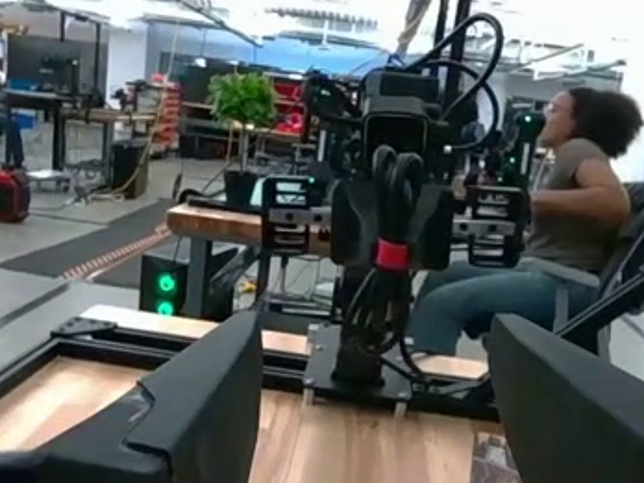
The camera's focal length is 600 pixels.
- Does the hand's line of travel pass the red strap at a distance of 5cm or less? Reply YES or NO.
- NO
